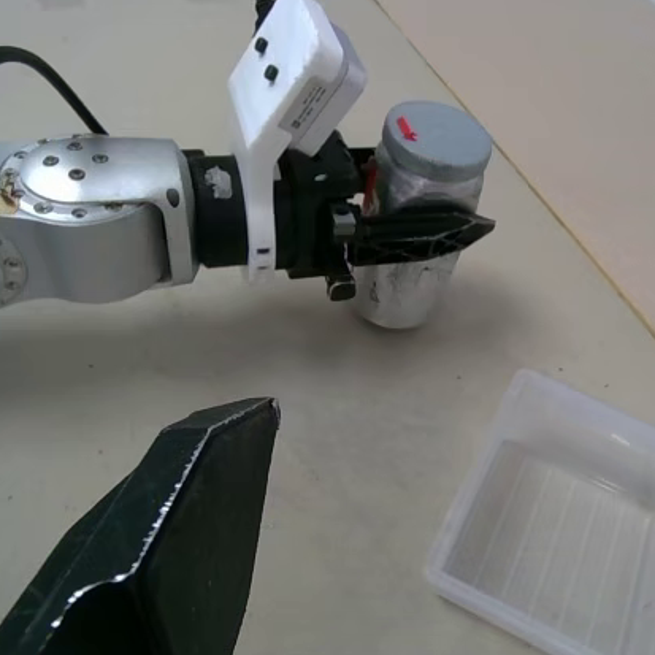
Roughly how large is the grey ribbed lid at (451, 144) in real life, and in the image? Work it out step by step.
Physical size ≈ 5.0 cm
Edge pixels: (385, 128), (491, 155)
Size in the image = sqrt((491 - 385)^2 + (155 - 128)^2) = 109 px
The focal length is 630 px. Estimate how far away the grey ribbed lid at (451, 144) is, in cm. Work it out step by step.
Distance from the camera = focal length * physical size / size in the image = 630 * 5.0 / 109 = 28.9 cm
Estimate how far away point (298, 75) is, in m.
0.215
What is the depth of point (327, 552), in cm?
25.9
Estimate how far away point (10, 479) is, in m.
0.249
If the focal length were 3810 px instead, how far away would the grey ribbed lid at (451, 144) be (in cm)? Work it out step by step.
Distance from the camera = focal length * physical size / size in the image = 3810 * 5.0 / 109 = 174.8 cm
